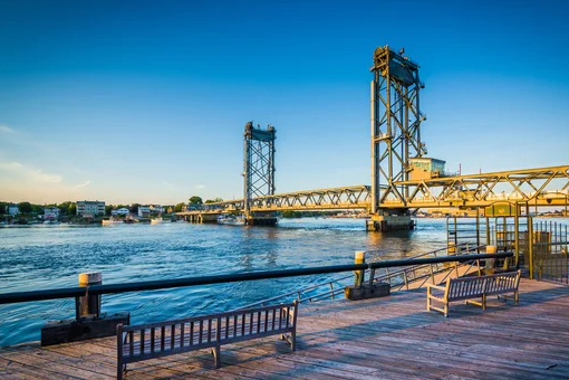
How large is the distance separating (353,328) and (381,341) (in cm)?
69

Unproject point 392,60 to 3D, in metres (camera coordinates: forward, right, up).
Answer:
(64.20, 20.08, 23.82)

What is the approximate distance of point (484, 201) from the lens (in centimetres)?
4081

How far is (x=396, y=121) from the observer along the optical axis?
63.6m

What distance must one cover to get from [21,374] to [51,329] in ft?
3.34

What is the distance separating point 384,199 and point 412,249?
1314 inches

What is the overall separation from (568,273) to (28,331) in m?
18.2

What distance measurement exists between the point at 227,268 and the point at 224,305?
879cm

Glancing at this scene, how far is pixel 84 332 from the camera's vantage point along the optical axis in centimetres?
497

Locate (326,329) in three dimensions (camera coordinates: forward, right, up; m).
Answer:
(5.35, 0.67, -2.19)

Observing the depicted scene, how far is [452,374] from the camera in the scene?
11.9ft

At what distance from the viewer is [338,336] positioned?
16.4 ft

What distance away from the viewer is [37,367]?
4.07 m

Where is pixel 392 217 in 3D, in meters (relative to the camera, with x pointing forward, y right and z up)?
(60.48, 19.20, -4.89)

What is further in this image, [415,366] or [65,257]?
[65,257]

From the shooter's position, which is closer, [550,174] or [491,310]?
[491,310]

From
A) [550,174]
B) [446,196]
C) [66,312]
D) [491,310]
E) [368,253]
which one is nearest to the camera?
[491,310]

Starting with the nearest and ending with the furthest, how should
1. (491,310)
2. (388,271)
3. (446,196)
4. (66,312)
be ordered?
(491,310) < (66,312) < (388,271) < (446,196)

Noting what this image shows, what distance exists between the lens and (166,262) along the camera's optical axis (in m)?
26.5

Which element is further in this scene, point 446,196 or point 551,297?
point 446,196

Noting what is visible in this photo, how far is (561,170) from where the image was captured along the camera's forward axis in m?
35.5

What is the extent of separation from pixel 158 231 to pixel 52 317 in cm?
6438

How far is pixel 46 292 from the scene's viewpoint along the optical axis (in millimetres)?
4719
